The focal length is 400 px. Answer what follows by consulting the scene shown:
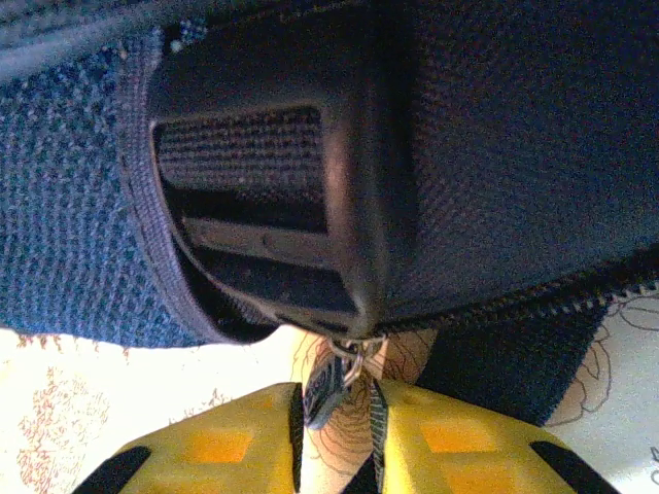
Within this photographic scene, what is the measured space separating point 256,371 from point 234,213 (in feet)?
0.243

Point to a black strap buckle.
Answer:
(257, 206)

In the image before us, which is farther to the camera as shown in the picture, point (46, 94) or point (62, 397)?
point (62, 397)

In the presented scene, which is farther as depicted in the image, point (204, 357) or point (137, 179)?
point (204, 357)

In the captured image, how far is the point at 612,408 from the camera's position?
7.3 cm

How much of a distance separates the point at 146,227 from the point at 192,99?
0.081 ft

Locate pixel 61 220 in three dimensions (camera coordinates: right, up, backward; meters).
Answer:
(-0.048, 0.005, -0.071)

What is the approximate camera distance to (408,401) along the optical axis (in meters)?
0.079

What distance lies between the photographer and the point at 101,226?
0.227 ft

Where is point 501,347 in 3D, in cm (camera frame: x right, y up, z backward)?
(3.3, -2.0, -7.8)

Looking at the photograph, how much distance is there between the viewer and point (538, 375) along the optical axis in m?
0.075

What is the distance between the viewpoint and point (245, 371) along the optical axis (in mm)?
116

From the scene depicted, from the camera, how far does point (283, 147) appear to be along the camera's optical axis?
0.045m

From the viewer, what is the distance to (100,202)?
2.63 inches

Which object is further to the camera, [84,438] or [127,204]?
[84,438]

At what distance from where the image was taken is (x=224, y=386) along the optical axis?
120 millimetres

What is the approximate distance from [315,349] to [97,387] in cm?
10.1

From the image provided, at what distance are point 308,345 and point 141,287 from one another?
4.7 cm
